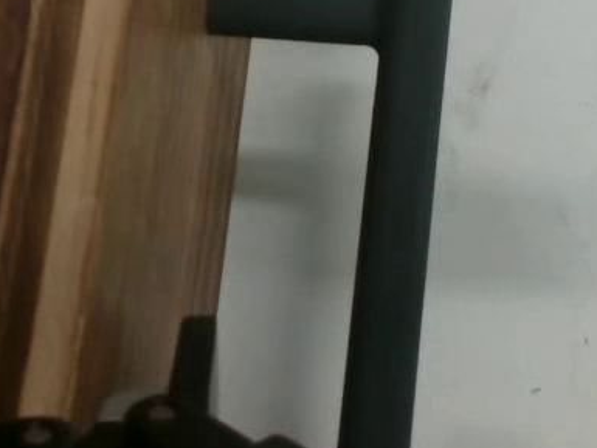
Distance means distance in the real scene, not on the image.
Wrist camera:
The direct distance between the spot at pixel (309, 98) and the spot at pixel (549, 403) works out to 11 cm.
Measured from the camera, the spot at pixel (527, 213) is 27 cm away.
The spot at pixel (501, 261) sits 27 cm from the camera.
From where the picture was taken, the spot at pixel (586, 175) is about 27 cm away.
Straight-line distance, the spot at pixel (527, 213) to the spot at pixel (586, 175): 2 cm.
